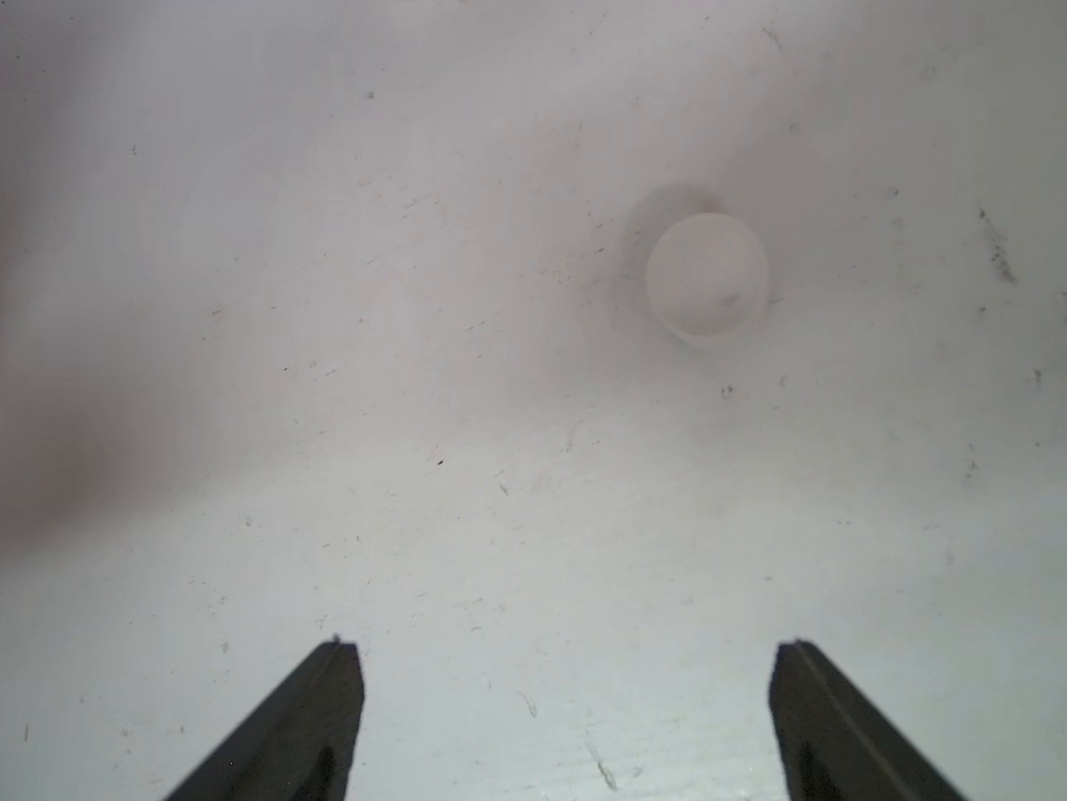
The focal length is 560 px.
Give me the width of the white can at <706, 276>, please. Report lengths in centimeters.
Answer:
3.4
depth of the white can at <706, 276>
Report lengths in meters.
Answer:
0.156
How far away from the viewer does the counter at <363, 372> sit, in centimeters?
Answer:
23.1
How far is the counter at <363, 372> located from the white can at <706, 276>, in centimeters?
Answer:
14.6
